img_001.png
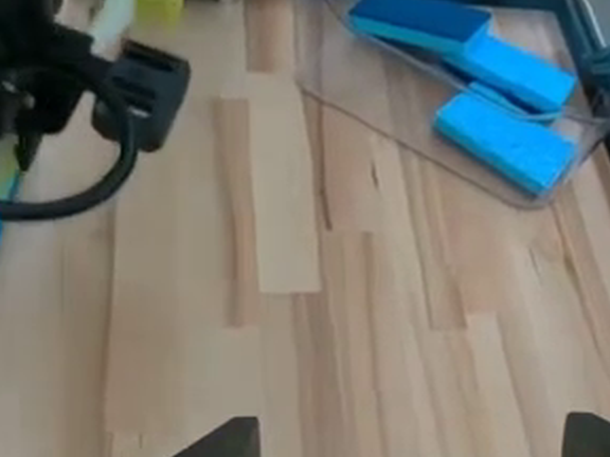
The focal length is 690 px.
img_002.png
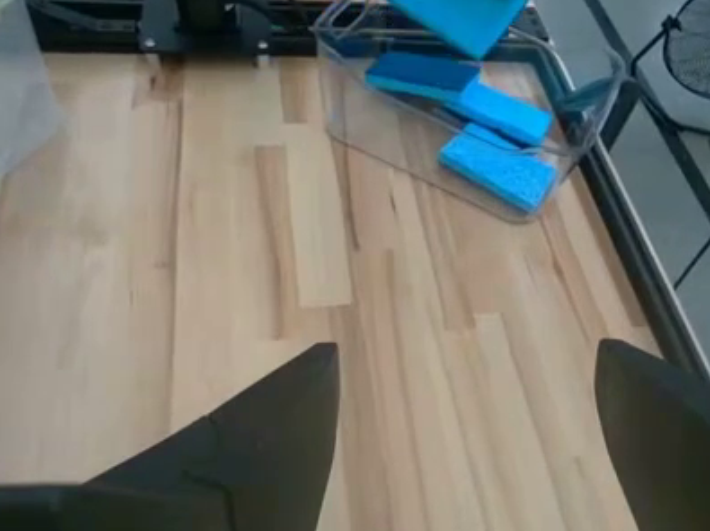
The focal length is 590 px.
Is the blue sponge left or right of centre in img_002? right
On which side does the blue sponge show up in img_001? right
